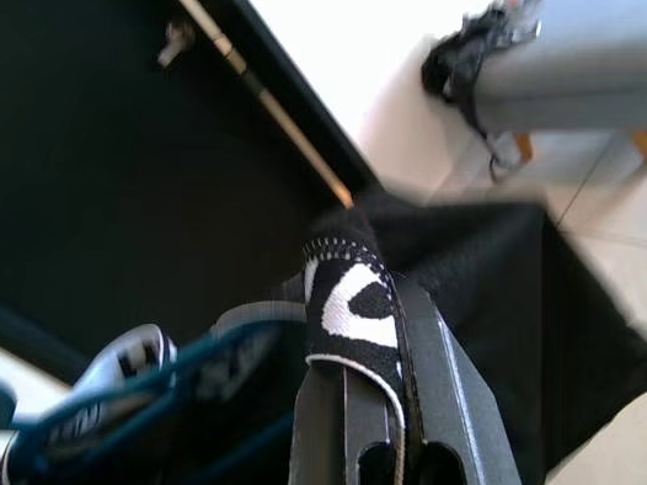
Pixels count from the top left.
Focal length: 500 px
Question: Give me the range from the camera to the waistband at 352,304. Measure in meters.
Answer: around 0.076 meters

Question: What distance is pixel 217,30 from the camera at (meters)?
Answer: around 1.086 meters

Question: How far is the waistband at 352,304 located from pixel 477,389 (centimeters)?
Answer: around 2.2 centimeters

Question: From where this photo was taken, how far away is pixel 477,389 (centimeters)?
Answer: around 7.2 centimeters

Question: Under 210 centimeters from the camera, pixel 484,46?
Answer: yes

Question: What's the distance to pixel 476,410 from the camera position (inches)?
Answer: around 2.7 inches

